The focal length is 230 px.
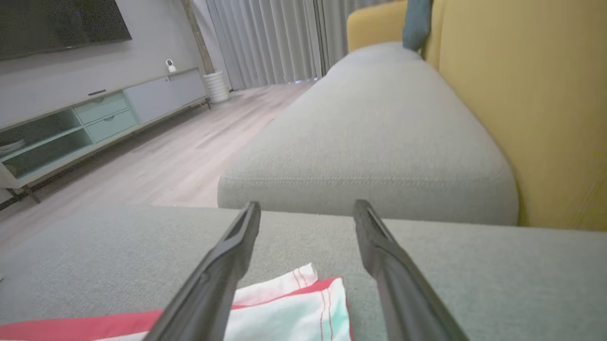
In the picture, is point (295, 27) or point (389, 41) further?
point (295, 27)

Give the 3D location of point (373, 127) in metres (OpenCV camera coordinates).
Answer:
(0.143, -0.128, 0.475)

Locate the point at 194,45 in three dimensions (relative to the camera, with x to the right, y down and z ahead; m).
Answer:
(-1.457, -1.938, 3.070)

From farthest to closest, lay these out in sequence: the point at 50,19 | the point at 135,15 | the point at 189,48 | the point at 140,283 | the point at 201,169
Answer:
the point at 189,48 > the point at 135,15 > the point at 50,19 > the point at 201,169 > the point at 140,283

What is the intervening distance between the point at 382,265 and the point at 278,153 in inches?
16.64

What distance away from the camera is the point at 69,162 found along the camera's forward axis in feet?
5.469

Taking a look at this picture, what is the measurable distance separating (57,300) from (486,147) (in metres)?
0.608

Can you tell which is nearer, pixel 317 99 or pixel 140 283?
pixel 140 283

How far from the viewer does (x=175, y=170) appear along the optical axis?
57.86 inches

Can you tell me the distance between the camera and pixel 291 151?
1.553 ft

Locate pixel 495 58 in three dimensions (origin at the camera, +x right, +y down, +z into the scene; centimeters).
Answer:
(39.6, -27.1, 46.2)

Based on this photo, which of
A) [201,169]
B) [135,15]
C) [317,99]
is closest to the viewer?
[317,99]

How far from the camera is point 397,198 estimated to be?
1.206 feet

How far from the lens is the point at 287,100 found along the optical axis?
8.241 ft

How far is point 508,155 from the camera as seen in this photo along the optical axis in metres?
0.397

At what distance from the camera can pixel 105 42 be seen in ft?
6.697

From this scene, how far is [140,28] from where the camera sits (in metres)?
2.401

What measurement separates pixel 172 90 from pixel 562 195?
2.926 m

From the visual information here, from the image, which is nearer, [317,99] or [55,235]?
[55,235]

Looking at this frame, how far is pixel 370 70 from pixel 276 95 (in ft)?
6.645

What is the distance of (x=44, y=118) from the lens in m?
1.545

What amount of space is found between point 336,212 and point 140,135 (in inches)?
111.29

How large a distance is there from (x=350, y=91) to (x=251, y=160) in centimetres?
44.8
